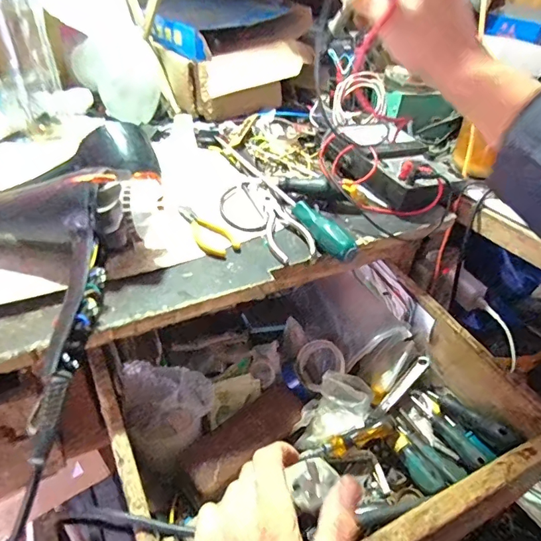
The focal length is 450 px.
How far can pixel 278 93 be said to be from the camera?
0.733 metres

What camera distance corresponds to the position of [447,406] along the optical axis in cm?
52.7

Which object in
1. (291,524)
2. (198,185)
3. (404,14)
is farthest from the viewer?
(198,185)

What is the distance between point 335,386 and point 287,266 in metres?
0.148

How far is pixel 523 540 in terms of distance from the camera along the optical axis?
798 millimetres

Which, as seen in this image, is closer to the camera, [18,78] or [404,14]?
[404,14]

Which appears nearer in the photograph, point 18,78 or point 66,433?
point 66,433

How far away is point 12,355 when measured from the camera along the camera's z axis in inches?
13.80

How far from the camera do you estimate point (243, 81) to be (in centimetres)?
69.5

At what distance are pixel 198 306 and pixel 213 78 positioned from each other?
0.417m

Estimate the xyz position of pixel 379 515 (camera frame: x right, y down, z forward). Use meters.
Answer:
(0.105, 0.237, 0.436)

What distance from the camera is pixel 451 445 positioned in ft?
1.611

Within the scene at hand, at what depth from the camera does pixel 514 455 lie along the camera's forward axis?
0.400m

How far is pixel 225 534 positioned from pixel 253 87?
2.027 feet

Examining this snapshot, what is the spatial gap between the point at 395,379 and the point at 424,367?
41 millimetres

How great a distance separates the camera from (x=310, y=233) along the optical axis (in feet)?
1.598

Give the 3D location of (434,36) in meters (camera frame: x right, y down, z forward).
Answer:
(0.124, -0.177, 0.341)

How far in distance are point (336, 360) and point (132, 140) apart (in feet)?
1.125

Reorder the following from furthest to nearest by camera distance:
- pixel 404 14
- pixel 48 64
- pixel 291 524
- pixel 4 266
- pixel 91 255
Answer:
1. pixel 48 64
2. pixel 4 266
3. pixel 91 255
4. pixel 404 14
5. pixel 291 524

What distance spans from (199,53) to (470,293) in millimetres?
520

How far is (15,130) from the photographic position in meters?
0.625

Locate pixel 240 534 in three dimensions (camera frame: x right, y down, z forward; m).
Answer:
(-0.019, 0.166, 0.284)
